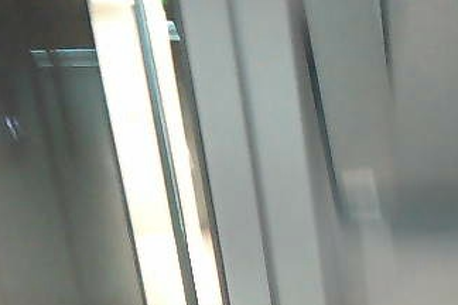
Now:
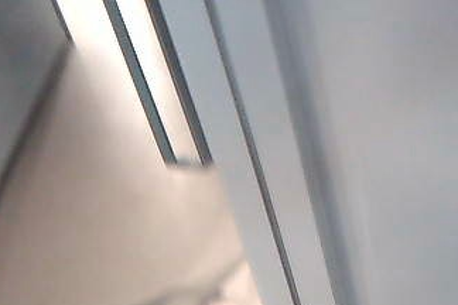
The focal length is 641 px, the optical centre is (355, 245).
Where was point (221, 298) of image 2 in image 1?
out of view
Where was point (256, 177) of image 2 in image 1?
out of view
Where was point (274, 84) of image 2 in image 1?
out of view
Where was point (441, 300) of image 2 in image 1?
out of view
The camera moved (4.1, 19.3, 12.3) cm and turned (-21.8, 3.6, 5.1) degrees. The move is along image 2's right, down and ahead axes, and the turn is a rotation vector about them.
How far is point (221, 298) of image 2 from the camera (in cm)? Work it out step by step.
Same point in image 1: out of view, so can't triangulate
Estimated depth ≈ 178.2 cm
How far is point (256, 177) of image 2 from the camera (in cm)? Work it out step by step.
Same point in image 1: out of view, so can't triangulate
Estimated depth ≈ 31.6 cm
